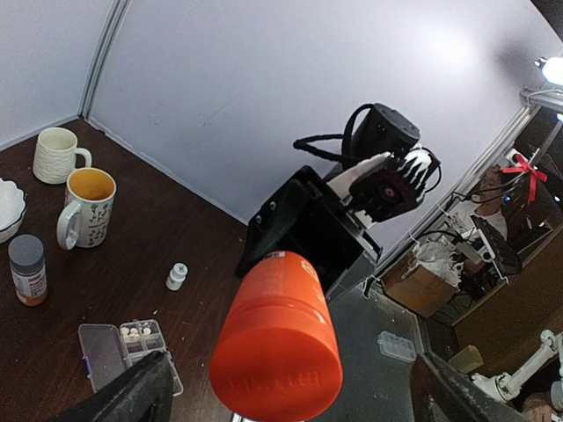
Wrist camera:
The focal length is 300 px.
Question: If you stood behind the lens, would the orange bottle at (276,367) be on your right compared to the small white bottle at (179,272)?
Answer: yes

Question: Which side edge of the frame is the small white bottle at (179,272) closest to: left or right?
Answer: left

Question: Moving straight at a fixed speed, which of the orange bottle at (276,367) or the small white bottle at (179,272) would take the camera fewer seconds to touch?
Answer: the orange bottle

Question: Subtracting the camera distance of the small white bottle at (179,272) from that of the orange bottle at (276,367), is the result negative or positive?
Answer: negative

